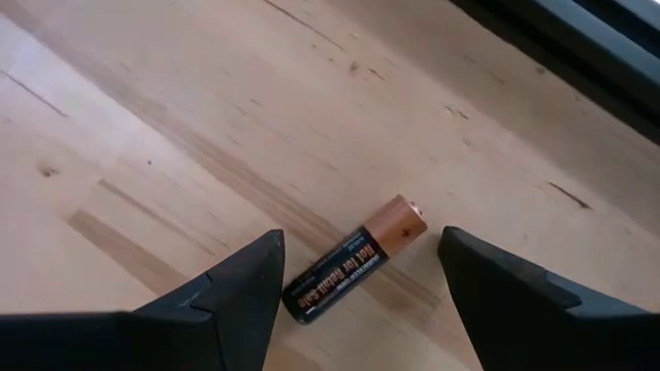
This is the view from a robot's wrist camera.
how much to move the arm left or right and up or down so it lines up with the black-and-copper battery at (353,261)
Measure in millimetres. No need to be exact.

left 5, down 2

